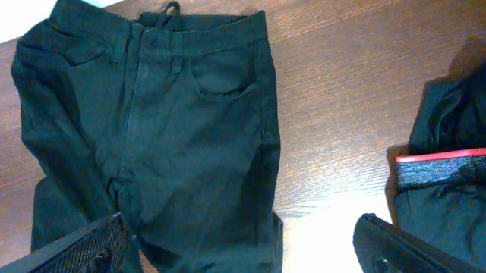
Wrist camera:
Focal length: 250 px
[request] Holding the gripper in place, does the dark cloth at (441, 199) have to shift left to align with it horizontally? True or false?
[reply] true
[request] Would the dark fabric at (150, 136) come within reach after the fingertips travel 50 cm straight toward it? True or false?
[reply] true
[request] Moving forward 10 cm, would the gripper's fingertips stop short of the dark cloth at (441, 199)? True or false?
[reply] true
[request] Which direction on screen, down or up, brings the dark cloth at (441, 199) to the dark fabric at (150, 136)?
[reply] up
